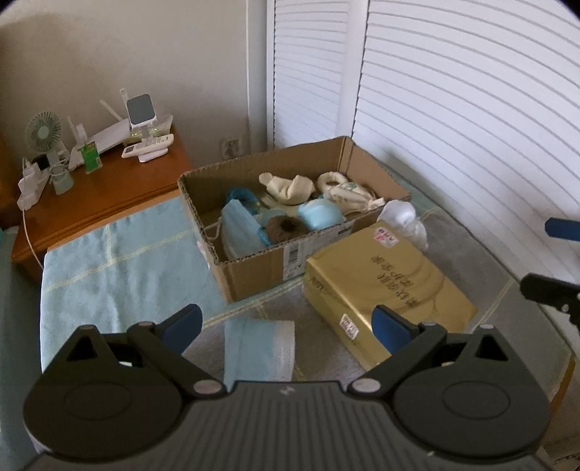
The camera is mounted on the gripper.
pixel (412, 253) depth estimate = 8.7 in
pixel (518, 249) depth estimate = 10.6 in
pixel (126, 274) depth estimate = 10.7 in
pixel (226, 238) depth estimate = 10.5 in
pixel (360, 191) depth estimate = 12.3 in
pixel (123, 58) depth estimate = 20.9 in
